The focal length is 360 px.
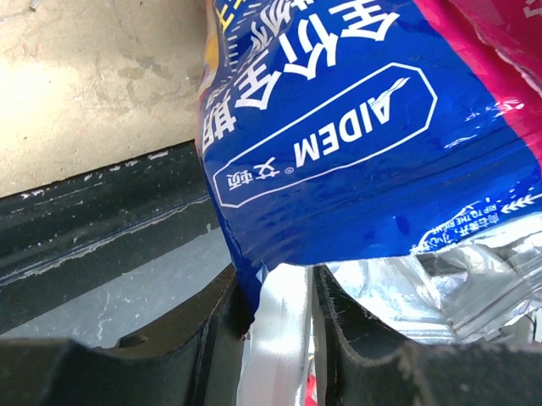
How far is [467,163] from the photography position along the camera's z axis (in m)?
0.09

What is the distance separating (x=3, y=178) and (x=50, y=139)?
37 mm

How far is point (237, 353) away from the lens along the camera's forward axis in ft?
0.37

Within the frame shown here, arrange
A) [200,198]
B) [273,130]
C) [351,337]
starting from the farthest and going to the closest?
1. [200,198]
2. [273,130]
3. [351,337]

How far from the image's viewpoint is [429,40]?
0.09 meters

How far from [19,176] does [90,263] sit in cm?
9.6

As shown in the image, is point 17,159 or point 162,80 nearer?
point 17,159

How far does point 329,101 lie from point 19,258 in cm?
27.6

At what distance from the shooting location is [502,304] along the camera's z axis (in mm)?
213

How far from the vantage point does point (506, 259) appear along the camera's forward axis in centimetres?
21.0

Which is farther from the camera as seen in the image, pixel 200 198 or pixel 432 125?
pixel 200 198

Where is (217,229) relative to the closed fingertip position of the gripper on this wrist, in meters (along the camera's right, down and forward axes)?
(-0.063, 0.004, 0.267)

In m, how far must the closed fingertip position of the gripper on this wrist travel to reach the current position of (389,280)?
0.11

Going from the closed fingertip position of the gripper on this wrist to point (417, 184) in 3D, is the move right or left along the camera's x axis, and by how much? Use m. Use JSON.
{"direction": "right", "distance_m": 0.034}

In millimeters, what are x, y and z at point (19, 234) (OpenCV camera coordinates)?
(-176, 22, 266)

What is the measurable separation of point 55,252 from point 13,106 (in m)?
0.12

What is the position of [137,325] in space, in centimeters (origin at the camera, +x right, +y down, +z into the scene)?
(-14.3, 13.2, 40.2)

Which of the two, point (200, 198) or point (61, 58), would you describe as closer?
point (61, 58)

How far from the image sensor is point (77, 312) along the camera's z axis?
33.4 centimetres

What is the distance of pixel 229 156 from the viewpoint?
105mm

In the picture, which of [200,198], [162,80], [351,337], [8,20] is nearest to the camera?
[351,337]

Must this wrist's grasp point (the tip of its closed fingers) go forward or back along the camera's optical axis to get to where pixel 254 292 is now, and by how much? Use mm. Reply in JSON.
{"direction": "back", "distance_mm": 35}

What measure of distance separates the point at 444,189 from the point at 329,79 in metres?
0.04

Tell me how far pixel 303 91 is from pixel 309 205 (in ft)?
0.10

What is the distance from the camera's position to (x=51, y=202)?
271 millimetres

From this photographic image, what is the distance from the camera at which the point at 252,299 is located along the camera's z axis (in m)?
0.12

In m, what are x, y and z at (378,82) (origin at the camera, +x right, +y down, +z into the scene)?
(0.027, -0.030, 0.089)
